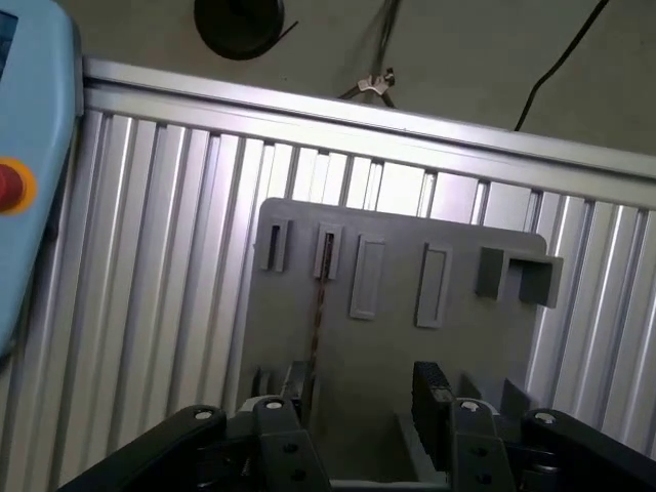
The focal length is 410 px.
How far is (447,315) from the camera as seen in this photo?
29.0 cm

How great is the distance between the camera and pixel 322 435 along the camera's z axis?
29.5 cm

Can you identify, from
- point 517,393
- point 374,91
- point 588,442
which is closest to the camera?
point 588,442

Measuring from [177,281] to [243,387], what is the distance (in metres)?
0.091

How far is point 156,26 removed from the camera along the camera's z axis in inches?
42.29

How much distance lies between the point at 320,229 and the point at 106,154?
0.560 ft

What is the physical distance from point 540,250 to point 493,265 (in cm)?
5.0

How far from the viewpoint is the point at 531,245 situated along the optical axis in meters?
0.286

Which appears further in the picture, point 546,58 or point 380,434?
point 546,58

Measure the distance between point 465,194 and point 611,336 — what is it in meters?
0.153

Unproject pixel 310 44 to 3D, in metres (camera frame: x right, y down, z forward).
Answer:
(-0.049, -0.545, 1.067)

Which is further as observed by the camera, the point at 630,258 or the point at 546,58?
the point at 546,58

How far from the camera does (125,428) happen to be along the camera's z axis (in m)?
0.300

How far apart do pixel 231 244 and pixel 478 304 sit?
0.600ft

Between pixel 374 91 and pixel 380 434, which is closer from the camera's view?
pixel 380 434

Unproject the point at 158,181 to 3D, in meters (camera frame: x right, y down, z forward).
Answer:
(-0.124, -0.050, 0.293)

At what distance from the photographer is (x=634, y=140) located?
3.504 ft

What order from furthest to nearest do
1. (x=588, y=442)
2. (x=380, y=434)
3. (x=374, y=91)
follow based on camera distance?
(x=374, y=91)
(x=380, y=434)
(x=588, y=442)

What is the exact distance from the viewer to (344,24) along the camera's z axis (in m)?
1.063

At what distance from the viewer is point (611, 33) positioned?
1.054 meters

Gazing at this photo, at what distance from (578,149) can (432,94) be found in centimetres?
85.0

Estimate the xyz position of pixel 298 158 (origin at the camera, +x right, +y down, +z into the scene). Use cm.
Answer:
(-2.2, -6.6, 29.2)

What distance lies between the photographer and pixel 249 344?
29.0cm
